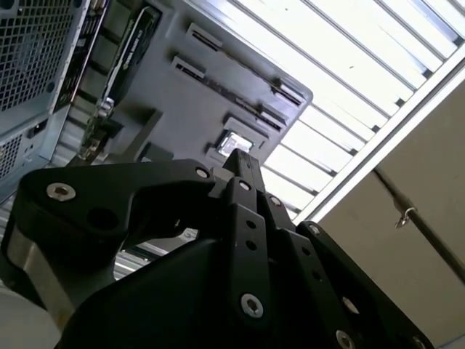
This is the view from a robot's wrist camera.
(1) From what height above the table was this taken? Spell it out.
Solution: Thirty-four centimetres.
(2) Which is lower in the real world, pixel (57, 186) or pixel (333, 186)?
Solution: Pixel (333, 186).
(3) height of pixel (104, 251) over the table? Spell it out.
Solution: Twenty-nine centimetres.
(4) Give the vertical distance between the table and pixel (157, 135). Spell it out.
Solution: Zero centimetres.
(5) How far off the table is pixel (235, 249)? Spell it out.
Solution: Twenty-eight centimetres.
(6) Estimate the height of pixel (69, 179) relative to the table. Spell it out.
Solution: Twenty-seven centimetres.
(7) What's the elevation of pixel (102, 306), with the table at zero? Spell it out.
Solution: Thirty centimetres.
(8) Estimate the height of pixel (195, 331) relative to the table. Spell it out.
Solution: Thirty centimetres.
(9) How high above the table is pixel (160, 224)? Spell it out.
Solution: Twenty-six centimetres.
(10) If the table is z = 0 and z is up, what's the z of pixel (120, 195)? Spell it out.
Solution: Twenty-seven centimetres.
